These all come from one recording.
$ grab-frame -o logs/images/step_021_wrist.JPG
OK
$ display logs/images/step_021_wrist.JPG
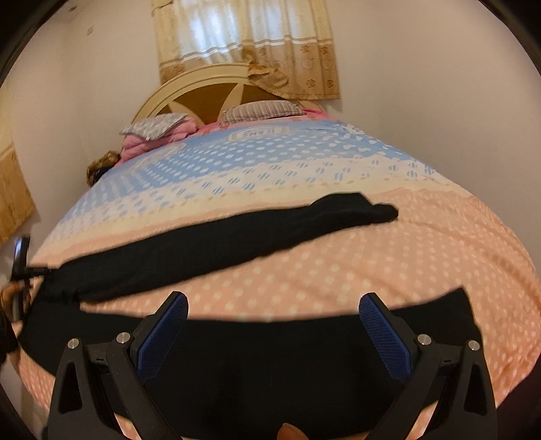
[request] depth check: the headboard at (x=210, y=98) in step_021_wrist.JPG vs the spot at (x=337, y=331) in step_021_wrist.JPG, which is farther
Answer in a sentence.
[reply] For the headboard at (x=210, y=98) in step_021_wrist.JPG versus the spot at (x=337, y=331) in step_021_wrist.JPG, the deeper object is the headboard at (x=210, y=98) in step_021_wrist.JPG.
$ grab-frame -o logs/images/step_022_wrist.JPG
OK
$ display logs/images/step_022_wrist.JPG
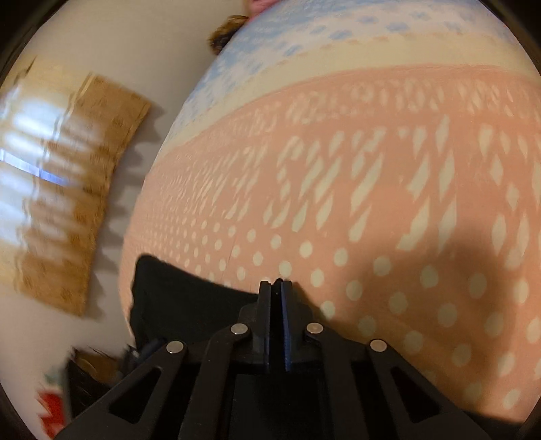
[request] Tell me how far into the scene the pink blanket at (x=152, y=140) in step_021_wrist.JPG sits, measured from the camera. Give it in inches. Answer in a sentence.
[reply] The distance from the camera to the pink blanket at (x=152, y=140) in step_021_wrist.JPG comes out to 44.2 inches.
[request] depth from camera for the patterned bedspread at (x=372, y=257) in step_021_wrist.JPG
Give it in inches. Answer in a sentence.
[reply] Seen from the camera, the patterned bedspread at (x=372, y=257) in step_021_wrist.JPG lies at a depth of 9.1 inches.
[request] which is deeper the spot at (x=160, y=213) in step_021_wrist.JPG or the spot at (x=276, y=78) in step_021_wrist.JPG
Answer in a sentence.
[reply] Looking at the spot at (x=160, y=213) in step_021_wrist.JPG and the spot at (x=276, y=78) in step_021_wrist.JPG, the one further back is the spot at (x=276, y=78) in step_021_wrist.JPG.
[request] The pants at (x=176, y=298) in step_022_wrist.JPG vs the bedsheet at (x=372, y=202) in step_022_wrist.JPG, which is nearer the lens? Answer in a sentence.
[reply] Between the pants at (x=176, y=298) in step_022_wrist.JPG and the bedsheet at (x=372, y=202) in step_022_wrist.JPG, the one closer to the camera is the bedsheet.
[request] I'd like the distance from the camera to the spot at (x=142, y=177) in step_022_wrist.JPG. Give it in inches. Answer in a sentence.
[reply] The z-distance from the camera to the spot at (x=142, y=177) in step_022_wrist.JPG is 46.8 inches.
